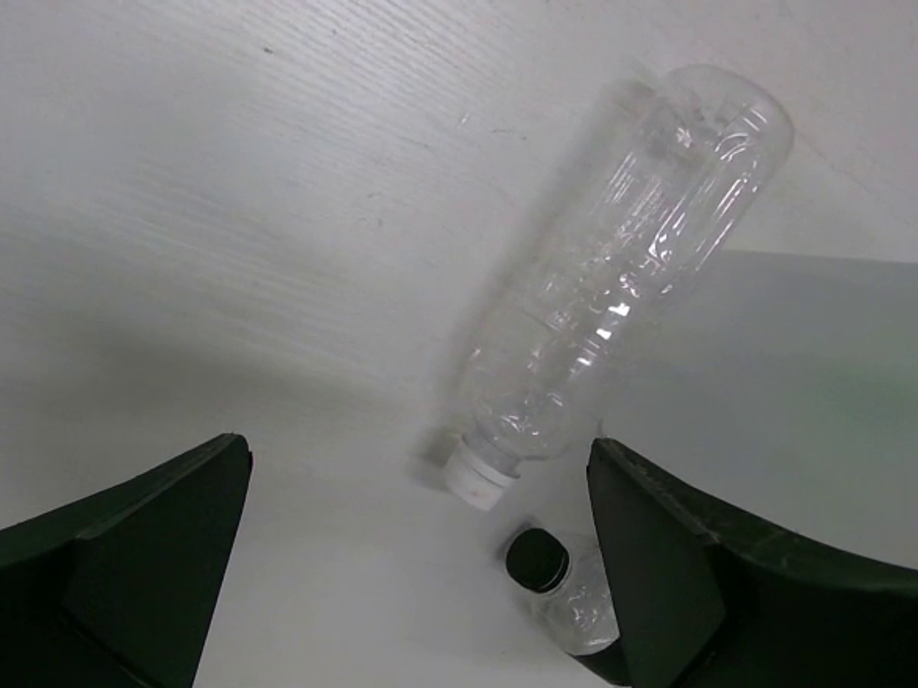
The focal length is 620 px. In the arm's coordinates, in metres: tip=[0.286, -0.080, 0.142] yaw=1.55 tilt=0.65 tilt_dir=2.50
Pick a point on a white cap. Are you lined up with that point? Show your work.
White cap: at (477, 483)
Going straight down, the gripper lands at: (303, 317)
Gap right in the picture: about 0.063 m
Gap up in the picture: about -0.073 m
Picture right, in the arm's axes = (cos(yaw), sin(yaw)) = (cos(1.55), sin(1.55)) = (0.021, 1.000)
Picture up, in the arm's axes = (-sin(yaw), cos(yaw)) = (-1.000, 0.021)
Move = gap right * picture right + gap up * picture up = 0.063 * (0.021, 1.000) + (-0.073) * (-1.000, 0.021) = (0.074, 0.061) m
Target = tip + move = (0.286, -0.080) + (0.074, 0.061) = (0.360, -0.019) m
Distance to move = sqrt(0.074^2 + 0.061^2) = 0.096 m
Lined up (within 0.02 m)? 0.096 >= 0.02, so no
